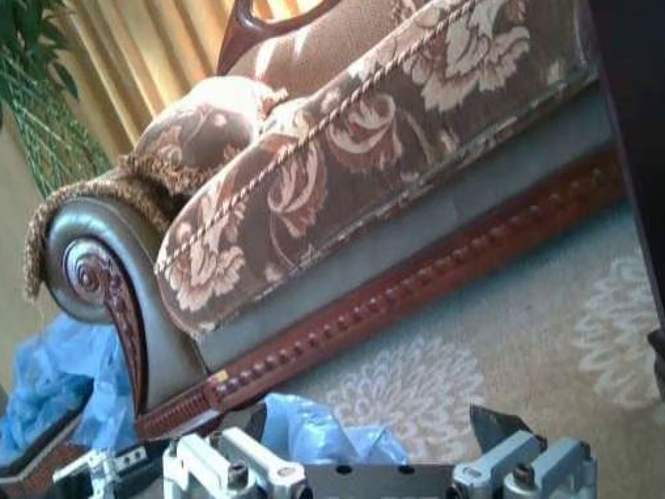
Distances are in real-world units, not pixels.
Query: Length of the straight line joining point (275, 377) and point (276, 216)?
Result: ~0.333m
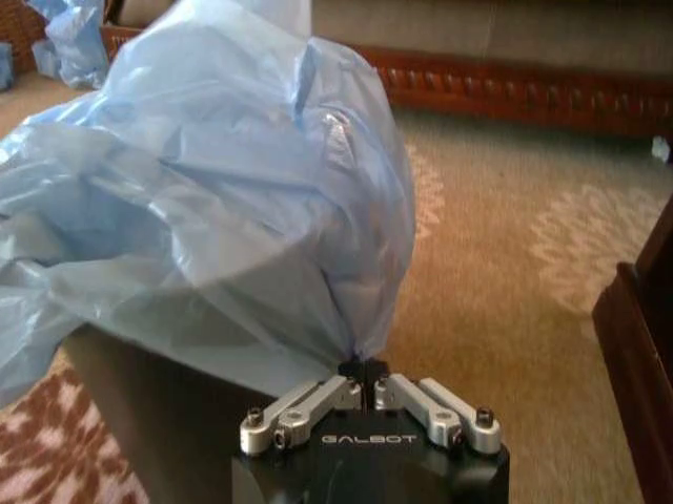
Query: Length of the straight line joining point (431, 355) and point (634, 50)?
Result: ~0.575m
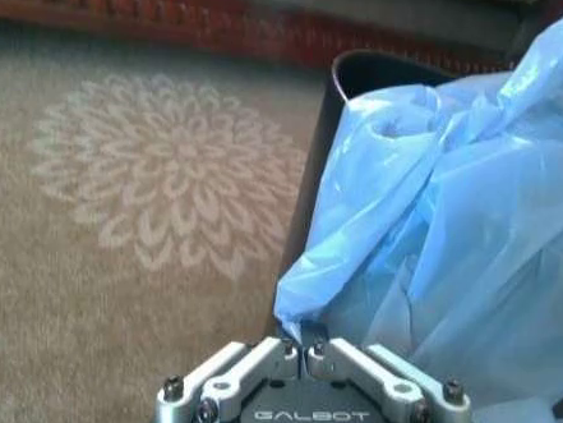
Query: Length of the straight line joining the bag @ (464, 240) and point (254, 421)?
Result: ~0.103m
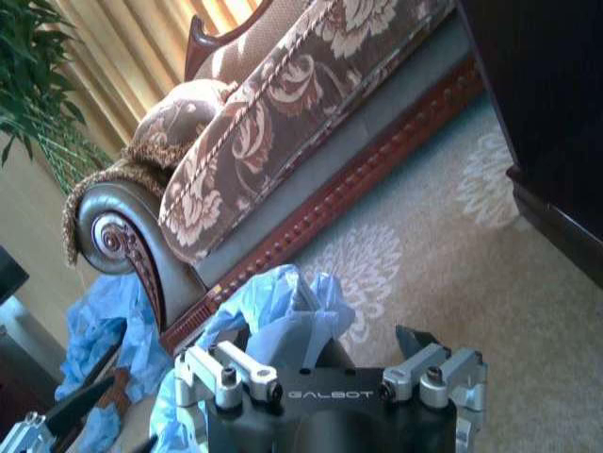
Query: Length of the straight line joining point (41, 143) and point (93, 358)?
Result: ~1.038m
